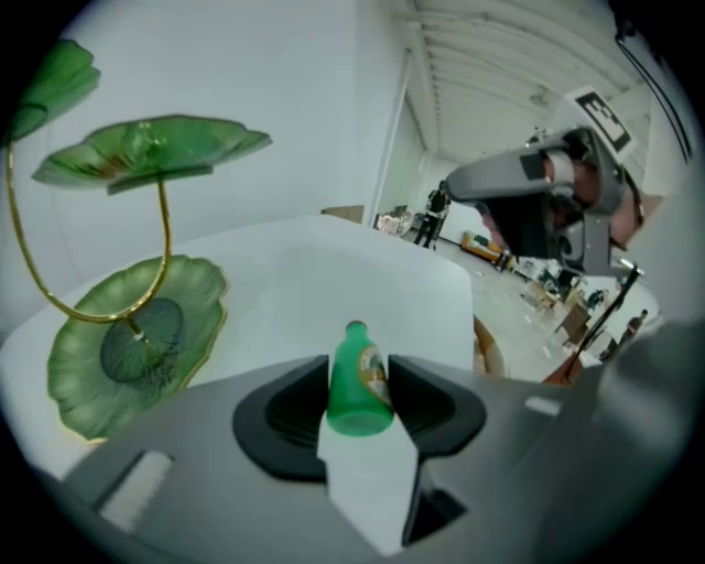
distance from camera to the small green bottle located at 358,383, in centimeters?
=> approx. 8.2 cm
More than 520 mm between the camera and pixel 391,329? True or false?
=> false
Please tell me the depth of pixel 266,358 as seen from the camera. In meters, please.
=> approx. 0.149 m
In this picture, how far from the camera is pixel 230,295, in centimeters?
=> approx. 20.9 cm
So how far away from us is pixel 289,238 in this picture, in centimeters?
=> approx. 40.5 cm
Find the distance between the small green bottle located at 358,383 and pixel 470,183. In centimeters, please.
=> approx. 15.7 cm
